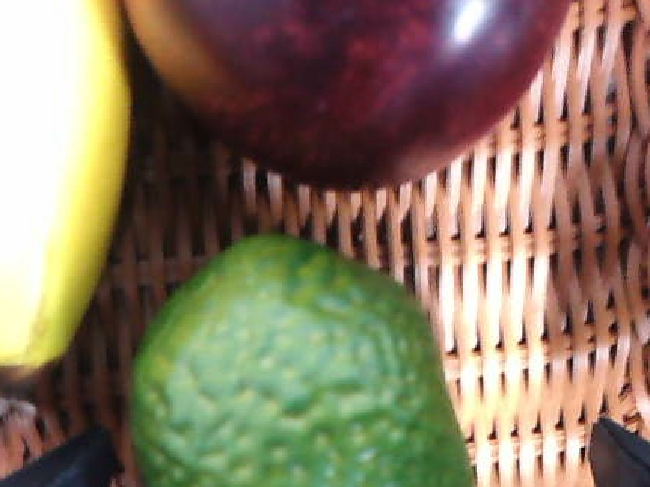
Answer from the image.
Which is at less depth: the spot at pixel (453, 459) or the spot at pixel (519, 368)? Format: JSON
Answer:
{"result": "spot at pixel (453, 459)"}
I'm wondering how far the spot at pixel (605, 162) is from the spot at pixel (495, 68). Answer in m. Format: JSON
Answer:
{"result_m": 0.07}
Distance, the spot at pixel (453, 459) to the spot at pixel (551, 68), in m? Format: JSON
Answer:
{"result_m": 0.09}
what is distance of the spot at pixel (551, 68) to the camera
Answer in m. Format: JSON
Answer:
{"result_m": 0.15}
Which one is closer up, the spot at pixel (605, 162) or the spot at pixel (80, 484)? Format: JSON
Answer:
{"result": "spot at pixel (80, 484)"}
is the spot at pixel (457, 74) closer than 0.2 meters to the camera
Format: JSON
Answer:
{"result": true}
From this vantage point, how far off is the spot at pixel (495, 68), in m? Format: JSON
Answer:
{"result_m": 0.09}
